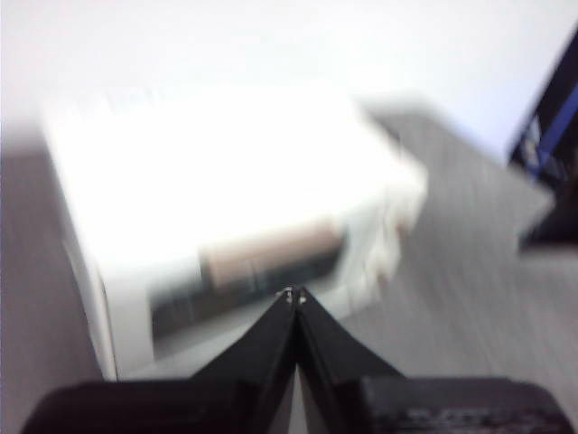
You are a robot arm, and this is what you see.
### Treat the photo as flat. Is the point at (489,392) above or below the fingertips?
Below.

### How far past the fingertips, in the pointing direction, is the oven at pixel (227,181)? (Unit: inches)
11.2

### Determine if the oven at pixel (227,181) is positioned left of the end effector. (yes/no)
Yes.

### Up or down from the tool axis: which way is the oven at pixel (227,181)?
down

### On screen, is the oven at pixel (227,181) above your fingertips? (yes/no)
Yes.

